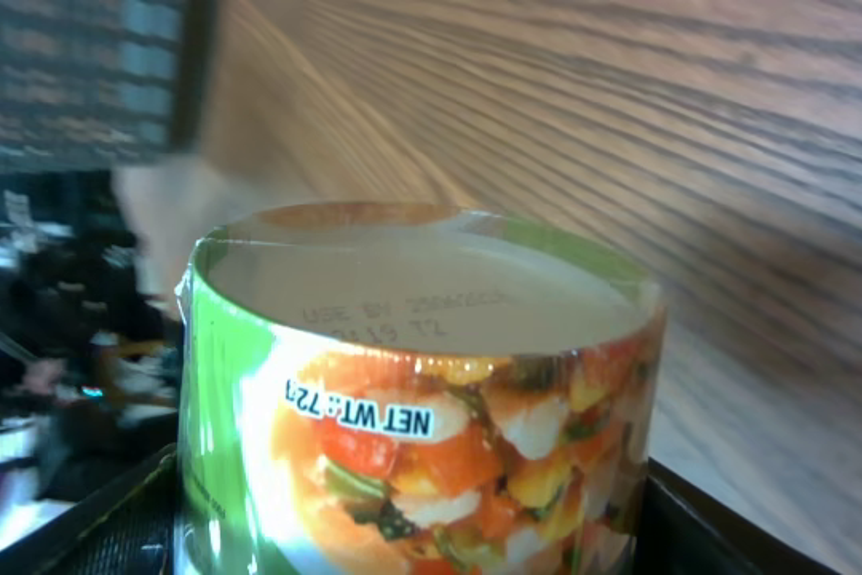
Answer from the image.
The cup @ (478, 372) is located 4 cm from the end effector's fingertips.
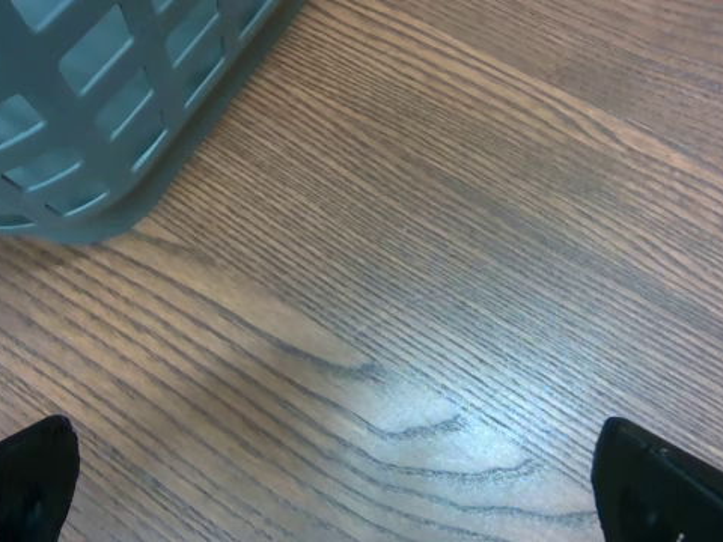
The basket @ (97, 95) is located 10 cm from the end effector's fingertips.
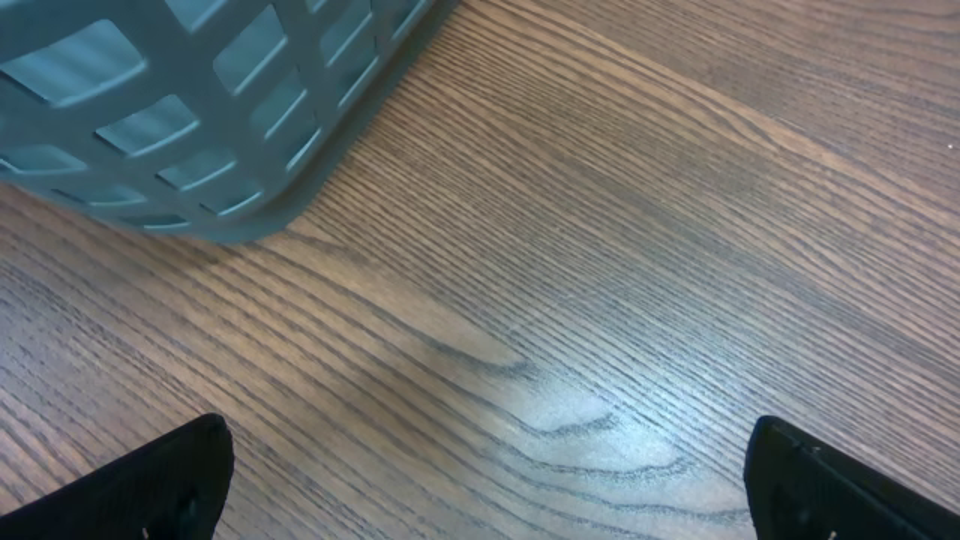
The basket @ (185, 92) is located 10 cm from the end effector's fingertips.
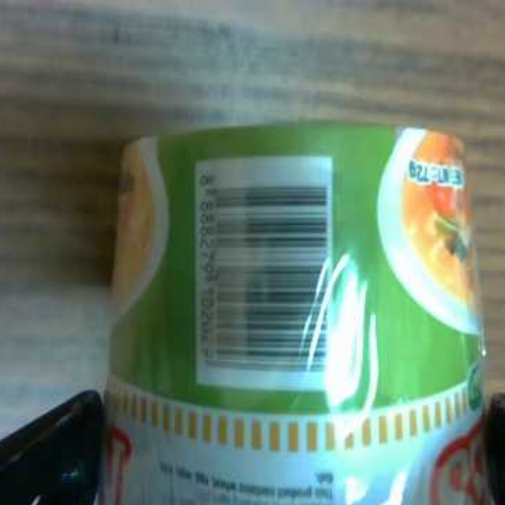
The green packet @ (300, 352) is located 4 cm from the end effector's fingertips.
